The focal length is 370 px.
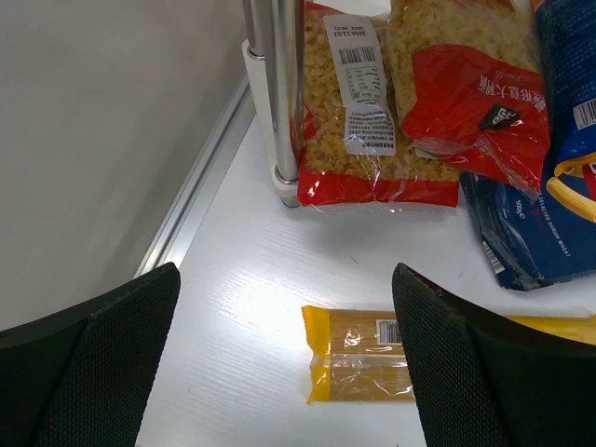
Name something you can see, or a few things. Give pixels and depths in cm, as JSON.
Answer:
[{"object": "spaghetti bag", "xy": [358, 366], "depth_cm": 34.1}]

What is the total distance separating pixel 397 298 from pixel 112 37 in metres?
0.301

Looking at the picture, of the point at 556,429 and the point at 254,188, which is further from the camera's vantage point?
the point at 254,188

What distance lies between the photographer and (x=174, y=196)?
47.8cm

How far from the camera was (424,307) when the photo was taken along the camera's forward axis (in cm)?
10.8

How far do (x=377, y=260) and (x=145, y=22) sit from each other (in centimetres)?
32.1

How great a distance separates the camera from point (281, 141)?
11.56 inches

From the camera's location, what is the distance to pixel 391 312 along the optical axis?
368 mm

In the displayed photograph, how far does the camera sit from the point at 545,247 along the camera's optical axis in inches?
13.25

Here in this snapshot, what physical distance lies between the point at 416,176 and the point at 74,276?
1.114ft

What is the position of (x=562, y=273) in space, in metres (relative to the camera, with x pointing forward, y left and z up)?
(0.328, -0.239, -0.042)

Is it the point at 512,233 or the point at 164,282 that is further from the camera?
the point at 512,233

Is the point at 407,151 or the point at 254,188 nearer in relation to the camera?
the point at 407,151

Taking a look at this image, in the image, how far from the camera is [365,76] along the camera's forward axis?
1.036 feet

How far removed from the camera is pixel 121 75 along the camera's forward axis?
0.317m

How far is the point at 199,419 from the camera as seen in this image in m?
0.350

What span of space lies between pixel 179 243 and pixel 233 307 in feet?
0.323

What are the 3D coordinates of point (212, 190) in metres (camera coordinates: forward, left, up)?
(0.437, 0.102, 0.044)
